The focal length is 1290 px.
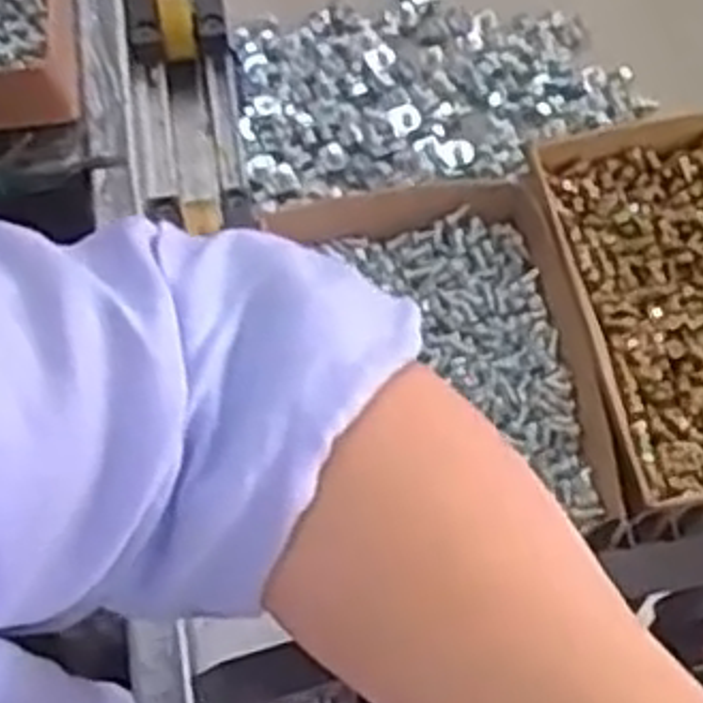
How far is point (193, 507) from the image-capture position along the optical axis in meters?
0.34

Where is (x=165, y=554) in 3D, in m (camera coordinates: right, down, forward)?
(-0.049, 0.054, 0.346)

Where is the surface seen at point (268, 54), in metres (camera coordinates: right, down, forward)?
(-0.046, -0.164, 0.731)

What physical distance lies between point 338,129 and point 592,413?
8.56 inches

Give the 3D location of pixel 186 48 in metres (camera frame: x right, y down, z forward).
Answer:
(-0.087, -0.162, 0.708)

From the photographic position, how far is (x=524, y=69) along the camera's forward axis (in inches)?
29.09

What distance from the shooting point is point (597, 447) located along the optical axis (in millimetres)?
616

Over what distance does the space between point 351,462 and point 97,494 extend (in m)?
0.06

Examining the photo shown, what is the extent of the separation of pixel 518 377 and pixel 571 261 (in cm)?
6.8

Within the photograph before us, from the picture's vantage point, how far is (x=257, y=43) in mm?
736

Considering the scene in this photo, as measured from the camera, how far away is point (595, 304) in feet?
2.13

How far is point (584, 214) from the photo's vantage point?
0.67 metres

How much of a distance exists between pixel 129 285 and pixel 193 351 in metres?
0.02

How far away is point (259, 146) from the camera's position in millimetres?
709

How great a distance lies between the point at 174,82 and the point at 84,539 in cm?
44.5

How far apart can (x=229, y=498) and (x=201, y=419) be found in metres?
0.02

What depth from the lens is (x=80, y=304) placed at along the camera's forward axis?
31.8 cm

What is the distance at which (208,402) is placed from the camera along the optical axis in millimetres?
332
